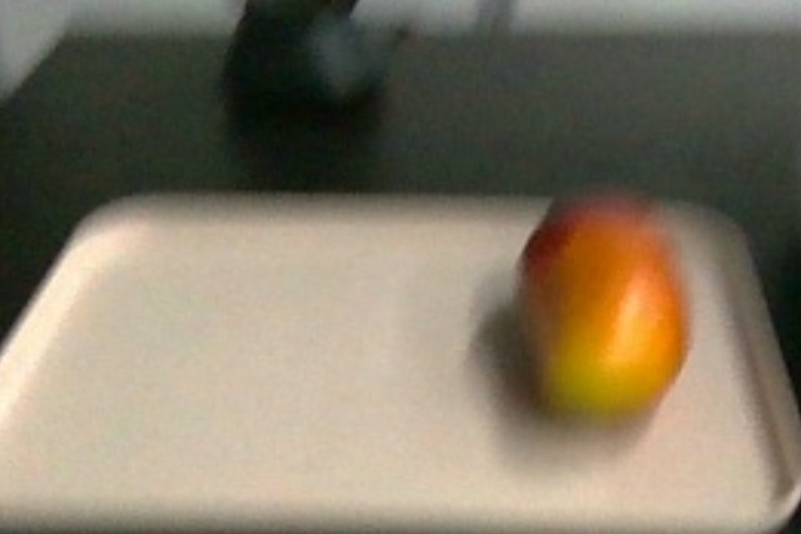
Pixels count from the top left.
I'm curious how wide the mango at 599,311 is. ~62 mm
